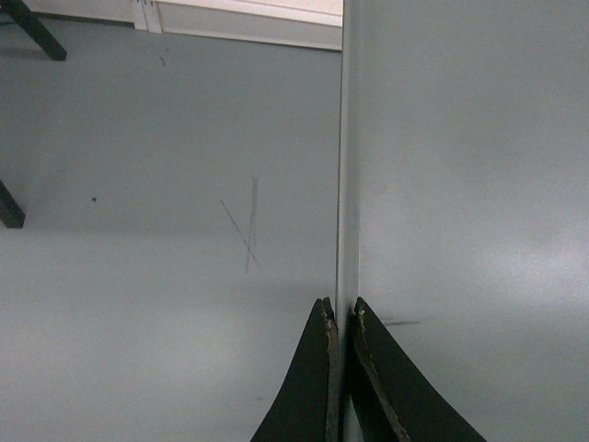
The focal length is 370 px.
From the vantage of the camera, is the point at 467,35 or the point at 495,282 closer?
the point at 495,282

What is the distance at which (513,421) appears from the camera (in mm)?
99

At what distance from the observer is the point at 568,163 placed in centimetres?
12.9

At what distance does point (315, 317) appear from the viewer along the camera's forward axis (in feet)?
0.281

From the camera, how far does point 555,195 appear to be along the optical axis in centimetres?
12.3

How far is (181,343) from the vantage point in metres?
0.884

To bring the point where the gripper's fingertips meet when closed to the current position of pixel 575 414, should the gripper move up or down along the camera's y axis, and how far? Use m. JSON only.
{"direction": "down", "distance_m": 0.031}

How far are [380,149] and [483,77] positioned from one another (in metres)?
0.046

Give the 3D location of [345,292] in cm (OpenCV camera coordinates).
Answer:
(1.0, 1.5, 8.9)

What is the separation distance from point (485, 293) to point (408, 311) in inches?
0.92

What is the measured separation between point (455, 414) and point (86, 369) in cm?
96.5

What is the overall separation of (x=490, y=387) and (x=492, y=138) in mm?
77

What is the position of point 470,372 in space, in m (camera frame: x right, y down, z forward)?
(0.049, 0.042, 0.108)

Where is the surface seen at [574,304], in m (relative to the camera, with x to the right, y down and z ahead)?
(0.087, 0.024, 0.119)

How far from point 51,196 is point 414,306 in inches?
42.99

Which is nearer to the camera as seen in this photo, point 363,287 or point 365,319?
point 365,319

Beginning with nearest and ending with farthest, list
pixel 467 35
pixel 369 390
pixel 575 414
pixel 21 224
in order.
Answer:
pixel 369 390
pixel 575 414
pixel 467 35
pixel 21 224

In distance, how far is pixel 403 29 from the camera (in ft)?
0.424

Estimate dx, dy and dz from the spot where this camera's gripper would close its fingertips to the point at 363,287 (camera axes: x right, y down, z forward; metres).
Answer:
(0.010, -0.005, 0.011)

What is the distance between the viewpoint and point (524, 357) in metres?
0.108

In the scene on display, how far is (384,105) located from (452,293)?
6.3 centimetres

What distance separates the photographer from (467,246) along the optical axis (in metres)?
0.109

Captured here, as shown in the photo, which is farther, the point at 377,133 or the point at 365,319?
the point at 377,133

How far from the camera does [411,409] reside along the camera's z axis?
63 millimetres

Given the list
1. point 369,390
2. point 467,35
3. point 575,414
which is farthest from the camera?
point 467,35

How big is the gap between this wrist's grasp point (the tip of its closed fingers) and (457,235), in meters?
0.044

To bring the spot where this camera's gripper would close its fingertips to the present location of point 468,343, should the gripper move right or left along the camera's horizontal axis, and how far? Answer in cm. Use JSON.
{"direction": "right", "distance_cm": 3.9}
